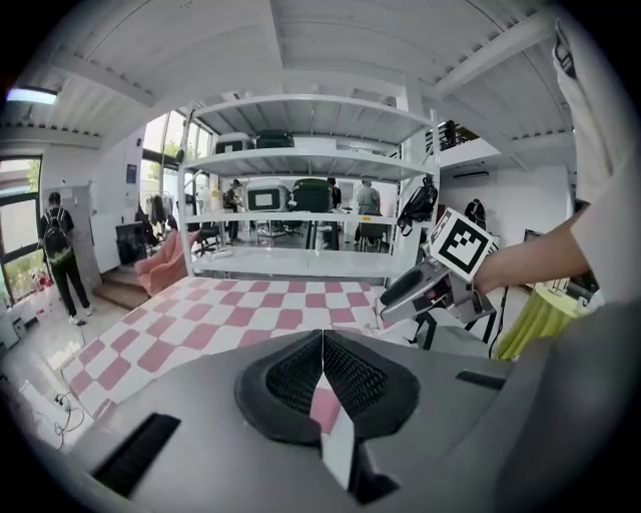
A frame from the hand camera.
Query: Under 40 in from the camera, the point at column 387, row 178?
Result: no
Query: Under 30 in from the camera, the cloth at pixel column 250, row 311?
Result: yes
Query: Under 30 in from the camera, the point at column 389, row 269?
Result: no
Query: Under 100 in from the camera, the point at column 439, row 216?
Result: no
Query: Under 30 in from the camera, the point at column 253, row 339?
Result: yes
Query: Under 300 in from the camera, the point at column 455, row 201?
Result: yes
